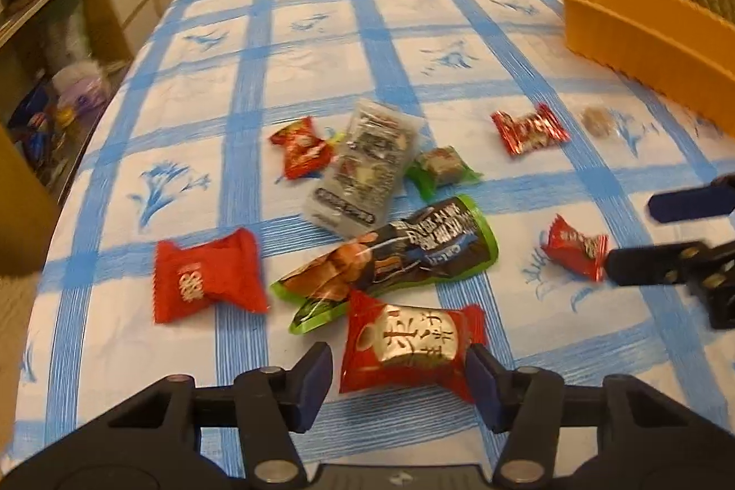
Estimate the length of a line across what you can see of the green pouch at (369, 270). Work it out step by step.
Real size ≈ 10.6 cm
Opposite edges: (290, 300), (488, 226)
Size in the image = √((488 − 290)² + (300 − 226)²) = 211 px
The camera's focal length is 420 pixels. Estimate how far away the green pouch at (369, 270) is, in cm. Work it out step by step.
Depth = focal length × real size / size in the image = 420 × 10.6 / 211 = 21.1 cm
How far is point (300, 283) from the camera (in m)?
0.198
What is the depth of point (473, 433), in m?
0.173
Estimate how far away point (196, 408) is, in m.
0.086
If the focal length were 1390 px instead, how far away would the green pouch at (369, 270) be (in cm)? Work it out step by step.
Depth = focal length × real size / size in the image = 1390 × 10.6 / 211 = 69.8 cm
